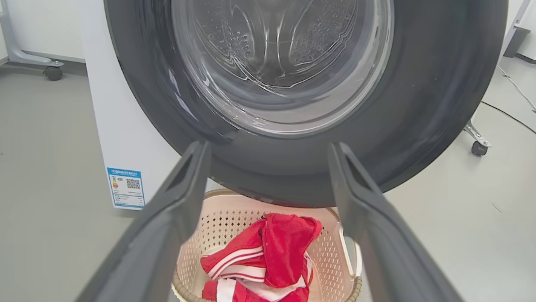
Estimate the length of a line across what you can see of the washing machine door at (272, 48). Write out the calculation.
Physical span ~ 45.8 cm
Edge pixels: (113, 48), (500, 48)
Span in the image = 500 - 113 = 387 px
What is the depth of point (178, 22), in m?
0.433
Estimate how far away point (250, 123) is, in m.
0.472
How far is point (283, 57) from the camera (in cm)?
47.8
